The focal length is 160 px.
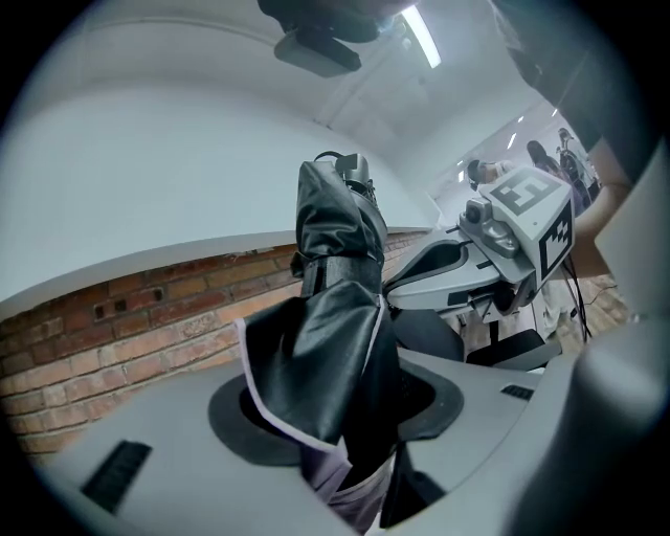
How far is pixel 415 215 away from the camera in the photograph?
1691 mm

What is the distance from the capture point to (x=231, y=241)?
1.211 ft

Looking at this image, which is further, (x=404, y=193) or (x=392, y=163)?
(x=392, y=163)

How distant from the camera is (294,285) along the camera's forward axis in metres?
0.553

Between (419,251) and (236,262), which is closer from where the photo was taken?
(419,251)

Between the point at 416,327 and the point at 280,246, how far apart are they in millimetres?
664

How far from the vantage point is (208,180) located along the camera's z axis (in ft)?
1.166

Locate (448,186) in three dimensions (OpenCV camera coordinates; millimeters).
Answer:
(2735, -1992, 3055)

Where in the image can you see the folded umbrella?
(335, 282)

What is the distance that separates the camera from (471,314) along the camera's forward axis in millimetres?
1692

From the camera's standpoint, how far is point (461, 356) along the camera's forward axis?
0.622 metres

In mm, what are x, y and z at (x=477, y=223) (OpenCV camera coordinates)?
(138, -45, 118)

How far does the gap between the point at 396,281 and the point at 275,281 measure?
17.75 inches

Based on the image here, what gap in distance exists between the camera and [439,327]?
2.325ft

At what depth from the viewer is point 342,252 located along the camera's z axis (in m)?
0.094

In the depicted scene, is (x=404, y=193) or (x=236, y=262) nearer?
(x=236, y=262)

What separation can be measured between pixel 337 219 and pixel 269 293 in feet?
1.499

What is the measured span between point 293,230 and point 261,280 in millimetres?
191
